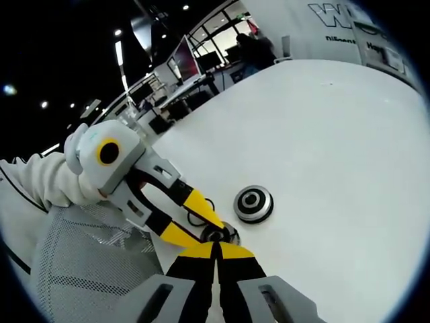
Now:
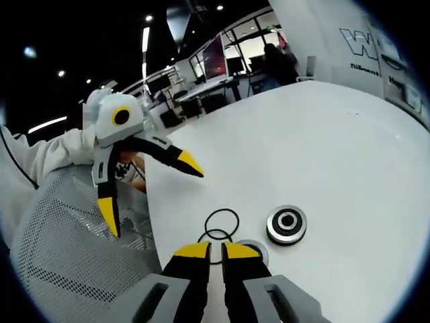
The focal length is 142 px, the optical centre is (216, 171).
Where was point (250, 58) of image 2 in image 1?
[226, 50]
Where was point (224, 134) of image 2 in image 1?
[201, 131]
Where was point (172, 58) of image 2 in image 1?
[149, 65]
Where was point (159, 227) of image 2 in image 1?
hidden
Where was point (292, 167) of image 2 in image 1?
[261, 149]
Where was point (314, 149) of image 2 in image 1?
[283, 128]
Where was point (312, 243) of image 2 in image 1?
[283, 219]
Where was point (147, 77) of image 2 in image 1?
[129, 88]
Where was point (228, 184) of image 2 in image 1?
[205, 176]
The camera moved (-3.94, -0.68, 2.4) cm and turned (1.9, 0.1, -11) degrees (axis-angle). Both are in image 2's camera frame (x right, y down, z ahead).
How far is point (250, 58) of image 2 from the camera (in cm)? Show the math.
In image 1: (226, 50)
Lens distortion: too large to triangulate
Depth ≈ 242.0 cm
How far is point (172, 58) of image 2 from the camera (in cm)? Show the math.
In image 1: (149, 65)
Lens distortion: too large to triangulate
Depth ≈ 344.4 cm
